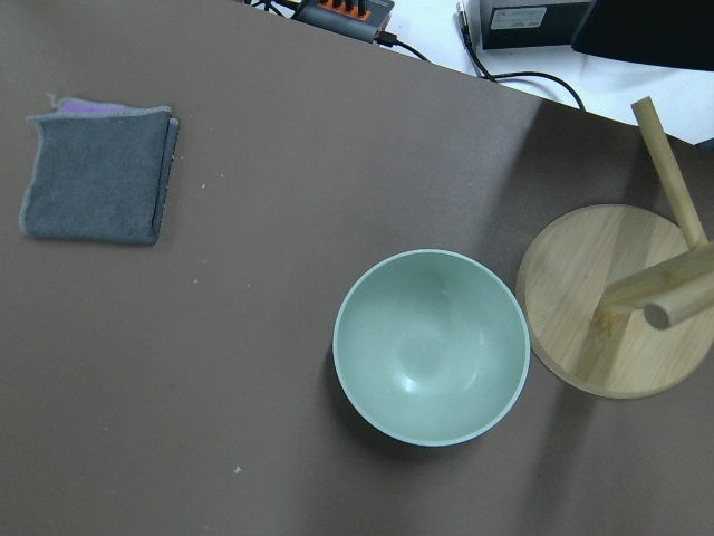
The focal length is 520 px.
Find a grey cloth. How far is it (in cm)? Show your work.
Position in the image: (98, 172)
Endpoints: (33, 166), (169, 178)
Apparent size = √((169 − 33)² + (178 − 166)²) = 137 px
True size ≈ 12.7 cm
Distance from the camera = focal length × true size ÷ apparent size = 520 × 12.7 ÷ 137 = 48.2 cm
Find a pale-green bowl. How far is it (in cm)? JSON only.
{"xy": [432, 347], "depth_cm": 40.3}
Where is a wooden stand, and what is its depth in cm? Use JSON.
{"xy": [580, 279], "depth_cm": 39.9}
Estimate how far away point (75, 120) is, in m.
0.47
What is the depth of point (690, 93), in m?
0.54
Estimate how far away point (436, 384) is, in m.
0.40
